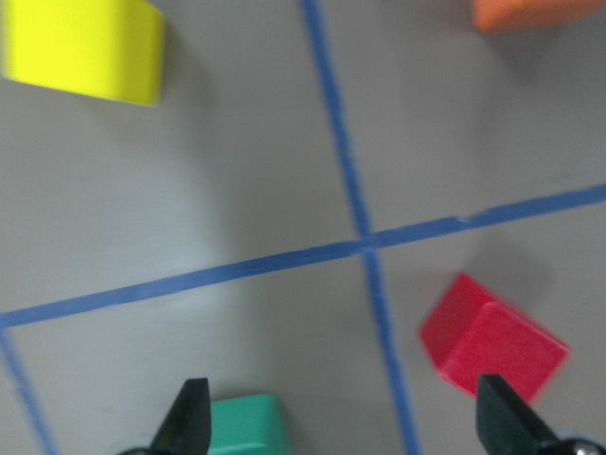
The estimated distance from the surface at [135, 142] to the surface at [1, 218] is 0.10 m.
From where the picture was taken, the surface at [64, 253] is about 0.26 m away.
From the lens, the surface at [135, 142] is about 0.25 m away.
The distance between the lens and the surface at [258, 92] is 0.24 m.
The camera's distance to the surface at [102, 306] comes out to 0.27 m.
